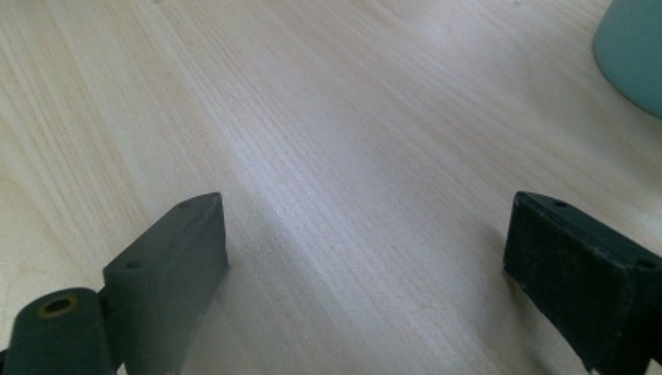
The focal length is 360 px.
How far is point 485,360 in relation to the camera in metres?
0.090

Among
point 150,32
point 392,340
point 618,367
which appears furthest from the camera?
point 150,32

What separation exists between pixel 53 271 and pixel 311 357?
0.258 feet

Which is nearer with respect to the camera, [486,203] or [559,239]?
[559,239]

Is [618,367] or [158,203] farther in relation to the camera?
[158,203]

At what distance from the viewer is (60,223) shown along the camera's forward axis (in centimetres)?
11.1

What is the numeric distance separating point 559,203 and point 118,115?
5.61 inches

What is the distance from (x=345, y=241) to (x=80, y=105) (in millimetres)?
113

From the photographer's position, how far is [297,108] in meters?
0.132

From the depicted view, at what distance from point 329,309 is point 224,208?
4.5 centimetres

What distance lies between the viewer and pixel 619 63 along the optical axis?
0.420ft

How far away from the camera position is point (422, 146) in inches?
4.82

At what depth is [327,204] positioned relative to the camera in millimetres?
112

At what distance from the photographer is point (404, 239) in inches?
4.18

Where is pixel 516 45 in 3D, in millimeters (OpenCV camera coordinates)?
(76, -58, 146)

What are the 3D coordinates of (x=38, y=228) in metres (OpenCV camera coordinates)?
(-0.090, 0.013, 0.110)

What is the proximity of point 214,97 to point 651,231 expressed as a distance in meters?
0.150

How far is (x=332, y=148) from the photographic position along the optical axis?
0.123 meters

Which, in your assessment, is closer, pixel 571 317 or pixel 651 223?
pixel 571 317

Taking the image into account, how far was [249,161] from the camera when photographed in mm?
121

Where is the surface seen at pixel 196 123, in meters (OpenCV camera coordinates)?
(-0.048, -0.023, 0.130)

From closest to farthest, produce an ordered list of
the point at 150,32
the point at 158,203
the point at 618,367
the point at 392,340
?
the point at 618,367 → the point at 392,340 → the point at 158,203 → the point at 150,32
